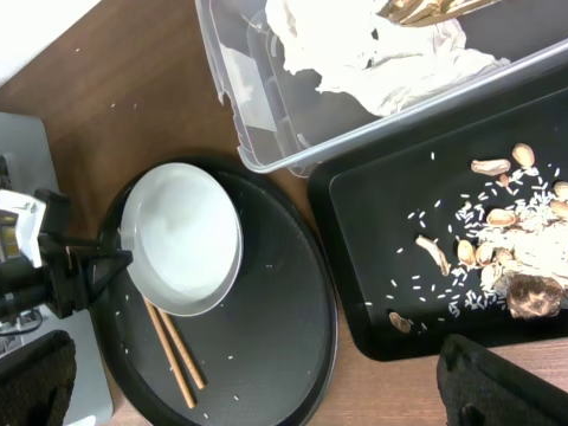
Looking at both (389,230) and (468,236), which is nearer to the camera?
(468,236)

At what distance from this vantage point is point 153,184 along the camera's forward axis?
47.8 centimetres

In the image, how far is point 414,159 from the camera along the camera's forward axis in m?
0.364

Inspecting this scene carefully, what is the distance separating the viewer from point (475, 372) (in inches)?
3.25

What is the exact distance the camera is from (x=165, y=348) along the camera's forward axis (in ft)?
1.613

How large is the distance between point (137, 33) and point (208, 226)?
11.17 inches

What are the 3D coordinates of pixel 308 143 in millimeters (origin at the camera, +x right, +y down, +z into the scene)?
(24, -72, 401)

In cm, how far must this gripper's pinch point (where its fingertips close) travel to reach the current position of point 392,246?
30.2

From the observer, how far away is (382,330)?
1.254 feet

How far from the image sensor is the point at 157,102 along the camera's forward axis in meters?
0.493

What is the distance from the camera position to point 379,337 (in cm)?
38.2

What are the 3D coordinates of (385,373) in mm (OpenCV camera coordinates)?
(99, 158, 385)

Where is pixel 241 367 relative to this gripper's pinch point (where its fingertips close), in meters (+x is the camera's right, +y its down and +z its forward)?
(-0.042, 0.148, 0.356)

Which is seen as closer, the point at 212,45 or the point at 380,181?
the point at 212,45

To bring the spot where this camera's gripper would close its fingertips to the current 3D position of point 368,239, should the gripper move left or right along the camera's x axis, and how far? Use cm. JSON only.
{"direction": "right", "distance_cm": 9.0}

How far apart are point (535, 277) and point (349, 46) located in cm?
25.1

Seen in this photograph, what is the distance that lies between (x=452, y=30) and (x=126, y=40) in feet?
1.342

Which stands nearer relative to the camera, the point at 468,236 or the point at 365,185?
the point at 468,236

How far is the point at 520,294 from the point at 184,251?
35.2 centimetres

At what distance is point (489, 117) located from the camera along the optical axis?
0.339 meters

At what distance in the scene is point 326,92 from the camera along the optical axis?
391mm

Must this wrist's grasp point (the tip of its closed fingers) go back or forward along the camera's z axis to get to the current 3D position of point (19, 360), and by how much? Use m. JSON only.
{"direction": "back", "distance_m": 0.023}

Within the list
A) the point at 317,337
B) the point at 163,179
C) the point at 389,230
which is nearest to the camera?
the point at 389,230

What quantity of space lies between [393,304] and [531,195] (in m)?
0.150

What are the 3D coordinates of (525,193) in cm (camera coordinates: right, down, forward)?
(19.8, -1.6, 33.0)

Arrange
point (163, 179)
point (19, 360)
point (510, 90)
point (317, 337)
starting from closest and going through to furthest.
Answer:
point (19, 360) < point (510, 90) < point (317, 337) < point (163, 179)

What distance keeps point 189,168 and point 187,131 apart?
58mm
